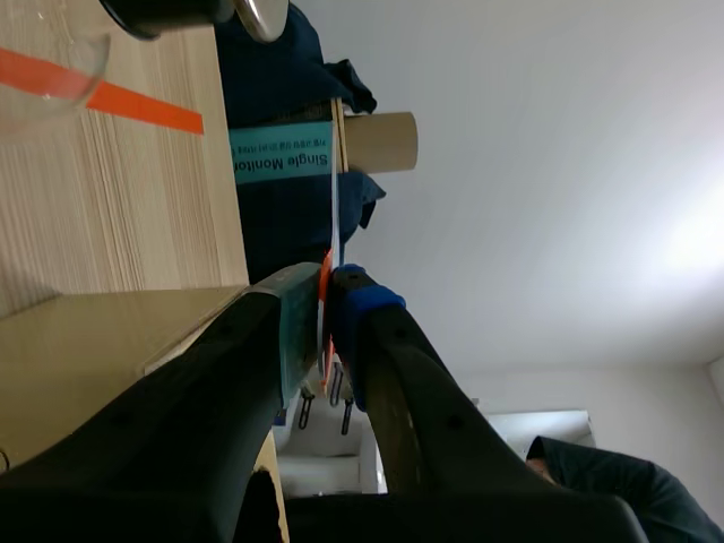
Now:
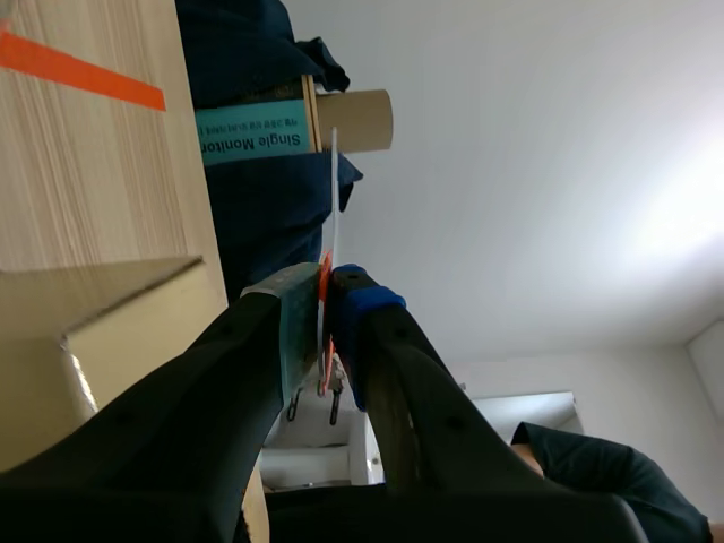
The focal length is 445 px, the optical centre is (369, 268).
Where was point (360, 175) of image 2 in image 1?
[382, 194]
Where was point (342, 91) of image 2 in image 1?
[369, 112]
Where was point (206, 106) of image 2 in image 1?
[239, 126]
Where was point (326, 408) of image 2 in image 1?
[338, 418]
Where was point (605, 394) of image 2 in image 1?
[621, 413]
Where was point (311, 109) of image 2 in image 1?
[339, 130]
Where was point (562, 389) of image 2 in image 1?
[576, 407]
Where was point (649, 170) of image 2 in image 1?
[671, 189]
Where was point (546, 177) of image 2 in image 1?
[566, 194]
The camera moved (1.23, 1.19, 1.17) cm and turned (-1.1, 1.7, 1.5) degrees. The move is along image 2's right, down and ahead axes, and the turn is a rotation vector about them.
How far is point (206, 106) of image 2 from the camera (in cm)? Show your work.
Match in image 1: (239, 126)
Lens distortion: small
With the camera's turn undone = (239, 126) rotated by (1.1, -1.7, -1.5) degrees = (220, 119)
Shift in x = 220 − 206 = 14 px
Pixels from centre = 220 − 369 = -149 px
Depth = (focal length × move right − pixels from centre × move ahead) ÷ shift = (445 × 1.23 − (-149) × 1.17) ÷ 14 = (547.35 − (-174.33)) ÷ 14 = 721.68 ÷ 14 = 51.5 cm
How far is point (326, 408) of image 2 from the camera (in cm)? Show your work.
Match in image 1: (338, 418)
Lens distortion: small
With the camera's turn undone = (338, 418) rotated by (1.1, -1.7, -1.5) degrees = (329, 410)
Shift in x = 329 − 326 = 3 px, too small to triangulate
Estimated depth ≈ 246.4 cm
